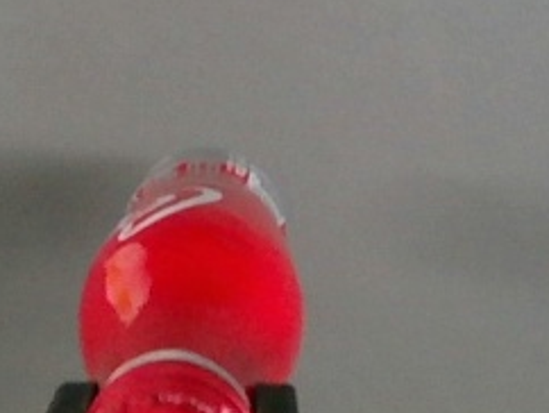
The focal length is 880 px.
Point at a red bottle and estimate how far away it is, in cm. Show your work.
Pixel: (191, 318)
Edges: (84, 362), (290, 365)
Size in the image = √((290 − 84)² + (365 − 362)²) = 206 px
Physical size ≈ 4.1 cm
Distance from the camera = focal length × physical size / size in the image = 880 × 4.1 / 206 = 17.5 cm
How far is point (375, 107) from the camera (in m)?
0.473
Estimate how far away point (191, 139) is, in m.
0.477
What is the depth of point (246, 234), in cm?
18.8
